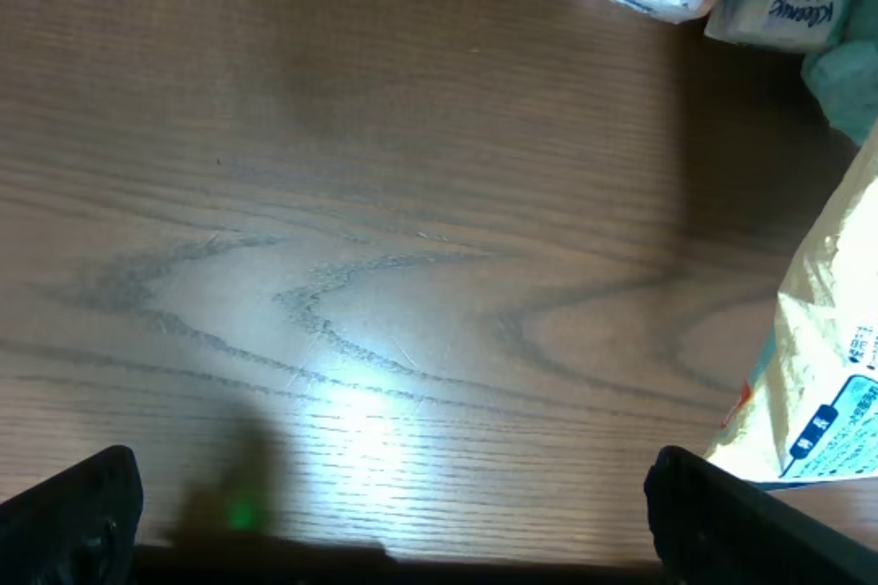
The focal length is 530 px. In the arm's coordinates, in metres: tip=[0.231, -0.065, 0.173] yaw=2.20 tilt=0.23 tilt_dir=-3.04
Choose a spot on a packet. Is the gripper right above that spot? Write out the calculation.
Packet: pixel (813, 428)
Going straight down, the gripper lands at: (345, 270)
Gap right in the picture ≈ 0.156 m
Gap up in the picture ≈ -0.033 m
Picture right, in the arm's axes = (cos(yaw), sin(yaw)) = (cos(2.20), sin(2.20)) = (-0.589, 0.808)
Picture up, in the arm's axes = (-sin(yaw), cos(yaw)) = (-0.808, -0.589)
Move = gap right × picture right + gap up × picture up = 0.156 × (-0.589, 0.808) + (-0.033) × (-0.808, -0.589) = (-0.065, 0.145) m
New position = tip + move = (0.231, -0.065) + (-0.065, 0.145) = (0.166, 0.080) m
Distance to move = √((-0.065)² + 0.145²) = 0.159 m
Lined up (within 0.02 m)? 0.159 ≥ 0.02, so no
